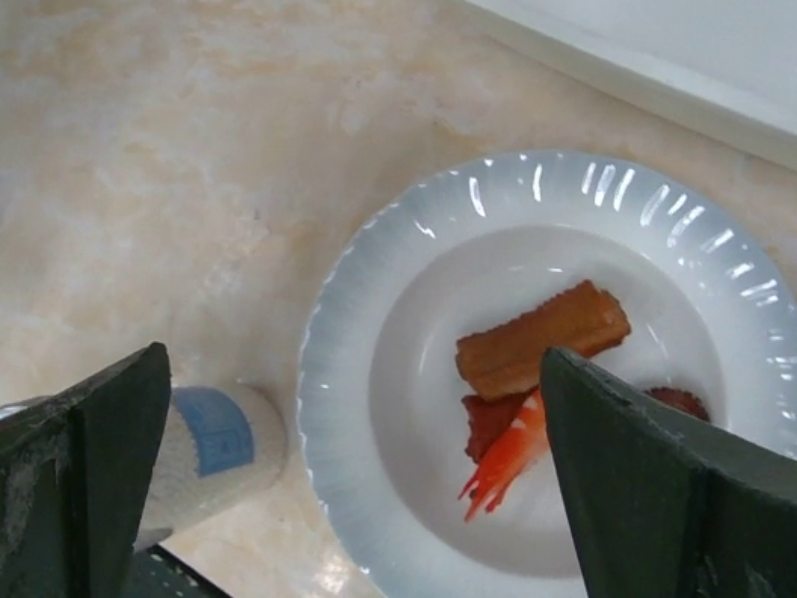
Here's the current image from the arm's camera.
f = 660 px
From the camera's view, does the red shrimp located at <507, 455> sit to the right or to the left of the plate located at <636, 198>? Left
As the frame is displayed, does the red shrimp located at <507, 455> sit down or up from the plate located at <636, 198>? Down
